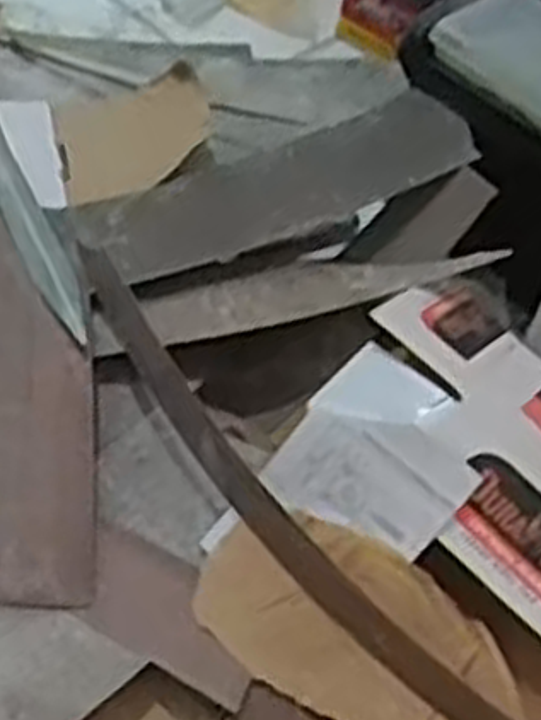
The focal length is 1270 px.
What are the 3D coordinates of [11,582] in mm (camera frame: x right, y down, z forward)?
(-154, 133, 740)

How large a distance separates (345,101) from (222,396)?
33.8cm

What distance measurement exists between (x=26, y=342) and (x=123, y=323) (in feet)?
0.22

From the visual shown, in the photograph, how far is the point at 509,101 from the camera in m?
0.93

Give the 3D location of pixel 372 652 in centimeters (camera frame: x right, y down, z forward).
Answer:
(5.9, 17.0, 73.3)

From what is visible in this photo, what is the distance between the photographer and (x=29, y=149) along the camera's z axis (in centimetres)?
104.6

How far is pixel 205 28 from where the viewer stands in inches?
48.50

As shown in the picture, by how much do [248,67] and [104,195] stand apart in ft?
0.76

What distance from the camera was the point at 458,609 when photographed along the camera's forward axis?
75.1 cm

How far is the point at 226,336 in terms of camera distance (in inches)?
34.67

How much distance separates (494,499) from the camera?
772 millimetres

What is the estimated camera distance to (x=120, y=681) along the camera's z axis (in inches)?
27.80

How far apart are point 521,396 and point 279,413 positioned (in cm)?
17.2

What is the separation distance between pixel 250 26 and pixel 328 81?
0.10m

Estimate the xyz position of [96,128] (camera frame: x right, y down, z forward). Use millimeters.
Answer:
(-145, -191, 1063)

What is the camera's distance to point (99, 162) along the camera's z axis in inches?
40.72

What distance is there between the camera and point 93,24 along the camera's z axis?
120.6 centimetres
